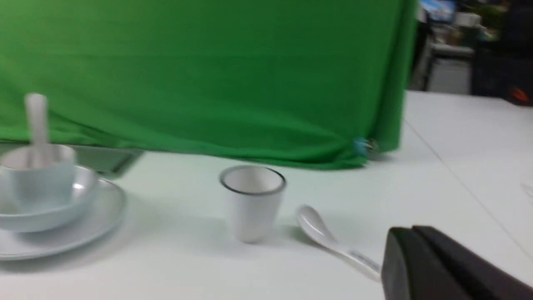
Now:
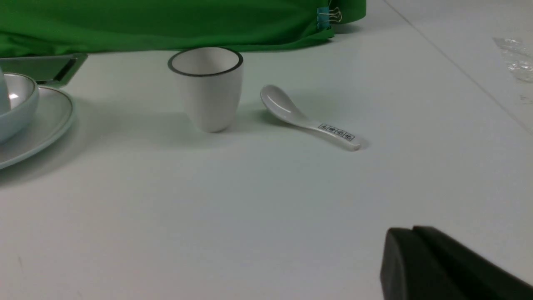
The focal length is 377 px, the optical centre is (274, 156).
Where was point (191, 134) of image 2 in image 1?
[227, 242]
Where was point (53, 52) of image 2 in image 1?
[115, 145]
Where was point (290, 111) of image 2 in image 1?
[322, 233]
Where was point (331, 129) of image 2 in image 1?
[360, 257]
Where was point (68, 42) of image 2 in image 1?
[130, 139]
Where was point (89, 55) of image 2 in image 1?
[145, 151]
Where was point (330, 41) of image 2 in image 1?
[363, 166]
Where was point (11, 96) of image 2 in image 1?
[75, 185]
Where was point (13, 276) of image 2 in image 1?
out of view
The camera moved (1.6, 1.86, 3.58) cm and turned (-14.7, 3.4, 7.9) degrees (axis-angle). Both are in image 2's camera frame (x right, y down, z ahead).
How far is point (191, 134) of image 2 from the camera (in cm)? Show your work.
In image 1: (227, 242)
Lens distortion: small
With the camera's turn undone = (227, 242) rotated by (14.7, -3.4, -7.9) degrees = (211, 151)
Parallax in x = 211 - 191 = 20 px
Pixels from centre = 211 - 274 = -63 px
Depth = (focal length * move right - pixels from centre * move ahead) / parallax = (377 * 1.6 - (-63) * 3.58) / 20 = (603.2 - (-225.54)) / 20 = 828.74 / 20 = 41.4 cm
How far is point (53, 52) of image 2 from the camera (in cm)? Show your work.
In image 1: (115, 145)
Lens distortion: small
With the camera's turn undone = (115, 145) rotated by (14.7, -3.4, -7.9) degrees = (75, 69)
Parallax in x = 75 - 53 = 22 px
Pixels from centre = 75 - 274 = -199 px
Depth = (focal length * move right - pixels from centre * move ahead) / parallax = (377 * 1.6 - (-199) * 3.58) / 22 = (603.2 - (-712.42)) / 22 = 1315.62 / 22 = 59.8 cm
